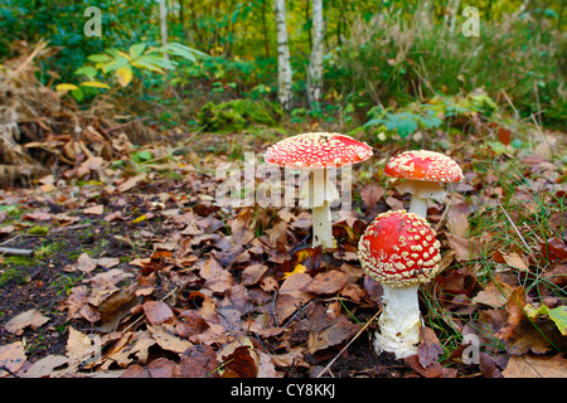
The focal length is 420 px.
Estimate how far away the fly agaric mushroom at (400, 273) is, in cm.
35.2
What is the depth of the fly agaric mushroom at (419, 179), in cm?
44.8
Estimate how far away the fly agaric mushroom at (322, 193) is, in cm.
42.8
